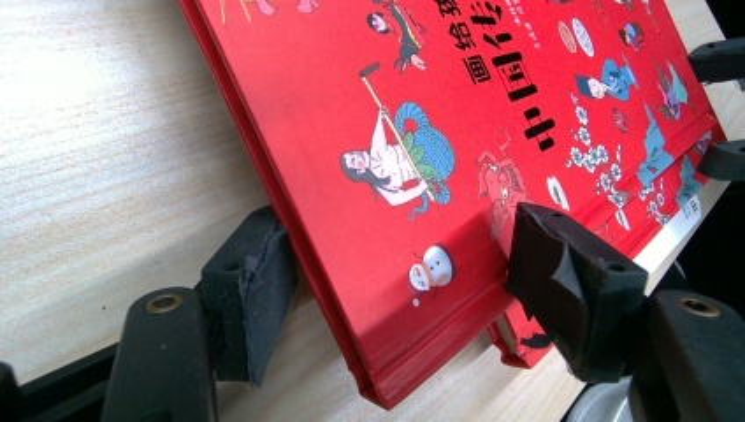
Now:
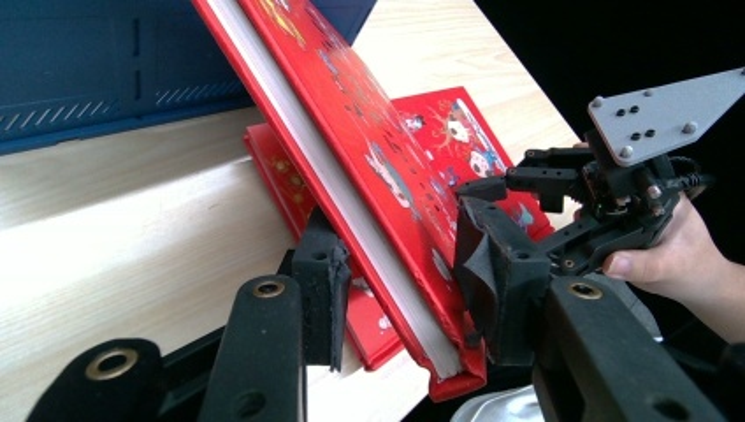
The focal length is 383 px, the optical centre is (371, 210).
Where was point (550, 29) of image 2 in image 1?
out of view
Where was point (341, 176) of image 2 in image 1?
moved
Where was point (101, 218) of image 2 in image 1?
out of view
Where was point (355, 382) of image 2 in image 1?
[477, 378]
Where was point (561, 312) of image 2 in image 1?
on the gripper
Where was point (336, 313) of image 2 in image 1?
on the gripper
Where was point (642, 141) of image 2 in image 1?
out of view
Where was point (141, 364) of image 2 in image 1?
on the gripper
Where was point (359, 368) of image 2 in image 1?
[482, 352]
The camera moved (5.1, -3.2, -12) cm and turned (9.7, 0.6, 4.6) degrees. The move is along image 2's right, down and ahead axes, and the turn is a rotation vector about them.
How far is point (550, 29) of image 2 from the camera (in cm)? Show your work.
Match in image 1: out of view, so can't triangulate
Depth by eye ~ 103.5 cm
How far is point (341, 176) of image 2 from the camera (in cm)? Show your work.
Match in image 1: it moved, so can't triangulate
Depth by eye ~ 9.5 cm
